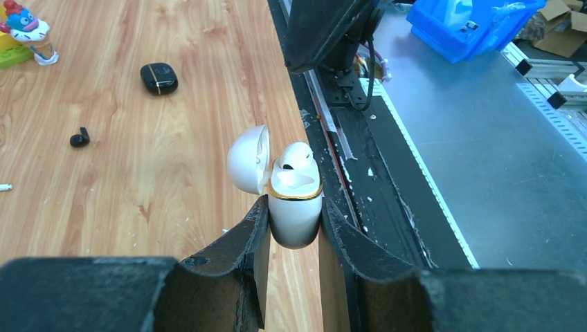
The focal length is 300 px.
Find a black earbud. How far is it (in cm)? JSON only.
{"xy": [78, 140], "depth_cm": 33.8}
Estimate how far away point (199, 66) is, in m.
0.467
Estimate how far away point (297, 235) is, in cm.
11.8
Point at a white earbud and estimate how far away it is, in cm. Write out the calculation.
Pixel: (296, 158)
Opposite edges: (279, 157), (312, 154)
Size in pixels = √((312 - 279)² + (157 - 154)²) = 33 px
True size ≈ 1.5 cm
Distance from the camera = focal length × true size / size in pixels = 300 × 1.5 / 33 = 13.6 cm
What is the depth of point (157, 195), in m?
0.329
